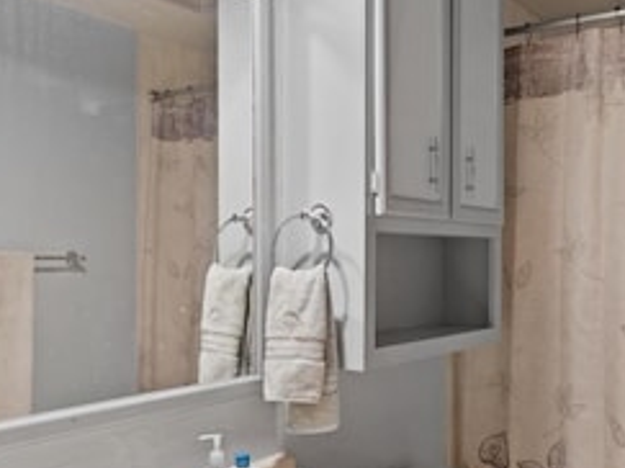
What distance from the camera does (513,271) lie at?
2.29m

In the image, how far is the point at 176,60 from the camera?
154 centimetres

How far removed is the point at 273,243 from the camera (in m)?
1.71

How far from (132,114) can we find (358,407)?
954 mm

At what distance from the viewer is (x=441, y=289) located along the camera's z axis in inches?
90.7

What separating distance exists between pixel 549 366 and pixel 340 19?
48.5 inches

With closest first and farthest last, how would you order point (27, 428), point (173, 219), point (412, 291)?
point (27, 428), point (173, 219), point (412, 291)

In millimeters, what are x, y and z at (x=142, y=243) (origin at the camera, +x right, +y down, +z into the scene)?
(-321, 21, 1480)

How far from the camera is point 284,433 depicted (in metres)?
1.70

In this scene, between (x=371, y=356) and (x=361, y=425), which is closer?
(x=371, y=356)

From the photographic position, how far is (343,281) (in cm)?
163

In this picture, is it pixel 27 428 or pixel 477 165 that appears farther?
pixel 477 165

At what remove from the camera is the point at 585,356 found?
2151 mm

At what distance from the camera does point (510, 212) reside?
2312 mm

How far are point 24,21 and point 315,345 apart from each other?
81 centimetres

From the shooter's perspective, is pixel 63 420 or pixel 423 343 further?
pixel 423 343

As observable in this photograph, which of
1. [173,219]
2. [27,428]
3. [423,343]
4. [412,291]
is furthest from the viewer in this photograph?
[412,291]

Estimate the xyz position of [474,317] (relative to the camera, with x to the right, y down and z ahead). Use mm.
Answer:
(504, 259, 2240)

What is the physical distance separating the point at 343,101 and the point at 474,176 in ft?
1.71

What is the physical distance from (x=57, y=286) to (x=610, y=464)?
5.35 ft

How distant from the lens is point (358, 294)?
1.61 m

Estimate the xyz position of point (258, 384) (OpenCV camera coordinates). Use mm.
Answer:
(-112, 334, 1645)

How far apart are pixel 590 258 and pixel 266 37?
1148 mm
